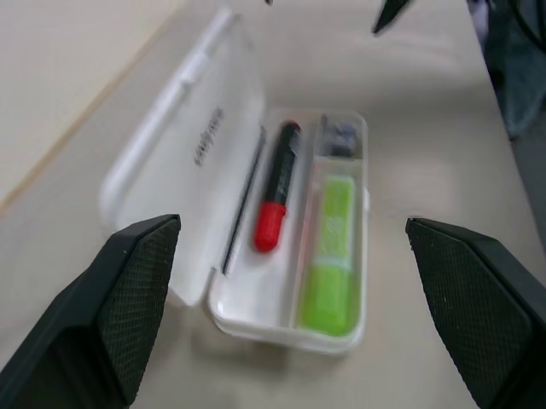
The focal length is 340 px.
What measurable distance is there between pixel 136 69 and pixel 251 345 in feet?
1.144

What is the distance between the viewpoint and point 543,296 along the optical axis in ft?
0.199

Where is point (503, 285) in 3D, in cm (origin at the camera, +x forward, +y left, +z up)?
(6.4, -4.4, -1.5)

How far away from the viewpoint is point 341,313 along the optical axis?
17.1 cm

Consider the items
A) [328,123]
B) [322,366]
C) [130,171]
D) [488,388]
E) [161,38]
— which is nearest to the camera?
[488,388]

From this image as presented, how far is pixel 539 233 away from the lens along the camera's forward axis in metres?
0.216

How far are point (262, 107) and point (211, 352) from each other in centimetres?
18.7

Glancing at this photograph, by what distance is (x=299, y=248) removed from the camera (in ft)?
0.705

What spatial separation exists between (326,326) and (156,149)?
11.7 centimetres

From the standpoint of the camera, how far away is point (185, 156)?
0.556 ft

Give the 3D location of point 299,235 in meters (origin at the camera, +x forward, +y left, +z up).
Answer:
(0.221, -0.018, -0.019)

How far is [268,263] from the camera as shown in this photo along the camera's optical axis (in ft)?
0.689

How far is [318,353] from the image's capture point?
0.580 feet

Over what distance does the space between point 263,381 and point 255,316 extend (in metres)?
0.033

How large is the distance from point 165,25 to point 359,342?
1.535 ft

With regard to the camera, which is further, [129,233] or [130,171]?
[130,171]

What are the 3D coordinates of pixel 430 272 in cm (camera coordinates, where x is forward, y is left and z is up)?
(9.0, -4.3, -1.8)

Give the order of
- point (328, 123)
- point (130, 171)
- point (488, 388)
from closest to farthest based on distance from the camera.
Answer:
point (488, 388), point (130, 171), point (328, 123)

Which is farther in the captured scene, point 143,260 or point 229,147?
point 229,147

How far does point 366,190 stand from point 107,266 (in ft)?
0.645

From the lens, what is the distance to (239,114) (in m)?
0.235

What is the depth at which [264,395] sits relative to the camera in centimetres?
16.6

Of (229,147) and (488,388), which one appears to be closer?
(488,388)
